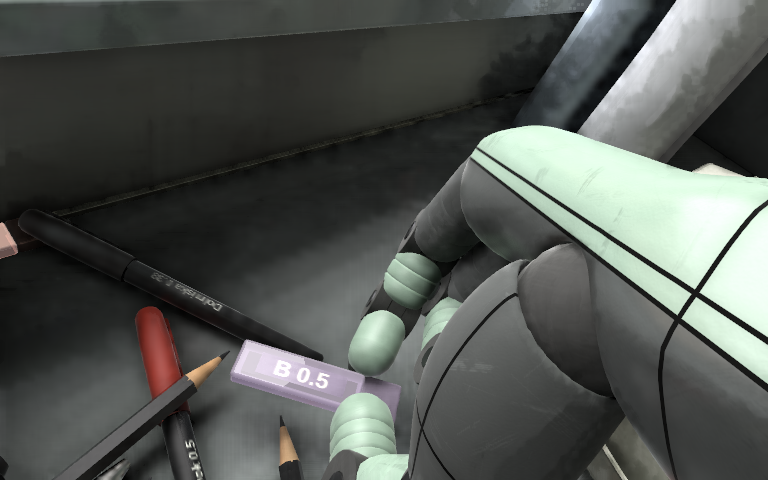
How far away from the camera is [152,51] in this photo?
215 millimetres

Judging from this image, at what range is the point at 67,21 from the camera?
154 mm

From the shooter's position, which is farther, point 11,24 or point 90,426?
point 90,426

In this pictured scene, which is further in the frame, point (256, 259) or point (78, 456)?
point (256, 259)

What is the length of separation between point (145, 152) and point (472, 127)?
25.9cm

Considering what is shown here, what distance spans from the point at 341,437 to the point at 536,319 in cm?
9.3

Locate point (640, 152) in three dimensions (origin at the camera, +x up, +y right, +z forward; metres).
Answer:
(0.063, 0.186, 0.381)

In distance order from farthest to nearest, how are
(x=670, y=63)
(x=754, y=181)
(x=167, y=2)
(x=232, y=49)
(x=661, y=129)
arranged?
1. (x=661, y=129)
2. (x=670, y=63)
3. (x=232, y=49)
4. (x=167, y=2)
5. (x=754, y=181)

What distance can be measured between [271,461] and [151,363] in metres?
0.057

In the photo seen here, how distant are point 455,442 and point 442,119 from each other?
347mm

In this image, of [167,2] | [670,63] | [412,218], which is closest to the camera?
[167,2]

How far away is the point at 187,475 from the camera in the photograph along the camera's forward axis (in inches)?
6.72

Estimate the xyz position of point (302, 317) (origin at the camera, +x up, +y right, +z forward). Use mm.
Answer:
(-35, -37, 241)

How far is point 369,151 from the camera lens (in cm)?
35.2

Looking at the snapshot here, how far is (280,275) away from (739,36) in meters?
0.311

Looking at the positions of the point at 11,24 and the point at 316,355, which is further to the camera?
the point at 316,355

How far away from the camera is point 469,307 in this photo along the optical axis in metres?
0.101

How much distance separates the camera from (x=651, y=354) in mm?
71

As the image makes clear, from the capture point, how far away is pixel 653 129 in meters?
0.367

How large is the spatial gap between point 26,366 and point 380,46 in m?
0.239

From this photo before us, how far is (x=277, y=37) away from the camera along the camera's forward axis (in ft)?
0.836

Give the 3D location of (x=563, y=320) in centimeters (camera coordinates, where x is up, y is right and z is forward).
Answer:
(-1.3, 3.0, 8.7)

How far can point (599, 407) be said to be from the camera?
8.8cm
